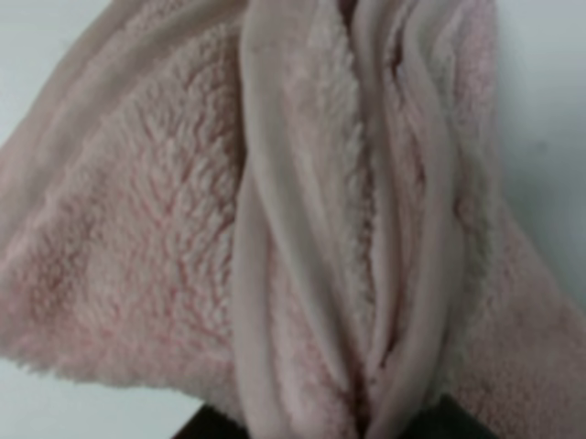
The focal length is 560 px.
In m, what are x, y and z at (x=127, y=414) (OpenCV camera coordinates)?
(-0.064, 0.077, 0.218)

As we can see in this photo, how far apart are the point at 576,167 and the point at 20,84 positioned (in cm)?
20.7

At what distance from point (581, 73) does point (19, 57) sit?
0.205 m

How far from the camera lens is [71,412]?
21.8 cm

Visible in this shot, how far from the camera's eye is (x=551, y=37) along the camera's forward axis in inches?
8.04

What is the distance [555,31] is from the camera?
204mm

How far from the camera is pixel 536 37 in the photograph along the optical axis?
20.4 centimetres

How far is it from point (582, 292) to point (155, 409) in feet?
0.552

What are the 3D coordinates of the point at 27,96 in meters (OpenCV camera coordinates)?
(-0.097, -0.044, 0.207)

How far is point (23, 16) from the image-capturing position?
0.672 feet

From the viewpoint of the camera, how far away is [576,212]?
20.9cm

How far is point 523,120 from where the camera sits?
0.204m

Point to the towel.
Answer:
(302,230)

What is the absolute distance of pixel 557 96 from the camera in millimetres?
204

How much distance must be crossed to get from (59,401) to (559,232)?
0.659ft
